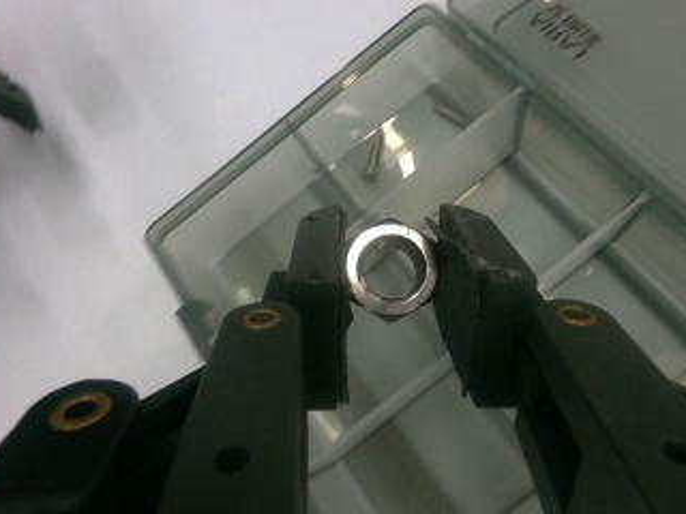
Seen from the camera, the surface at column 491, row 22 lies at a depth of 7 in.
The picture puts the surface at column 431, row 112 at a depth of 8 in.
Measured from the camera, the farther of the steel nut at column 393, row 268 and the surface at column 31, row 384 is the surface at column 31, row 384.
The depth of the surface at column 414, row 48 is 7 in.
The depth of the surface at column 148, row 294 is 8 in.
The estimated depth of the surface at column 389, row 178 from the camera is 7 in.
Looking through the camera, the surface at column 386, row 288 is about 7 in away.
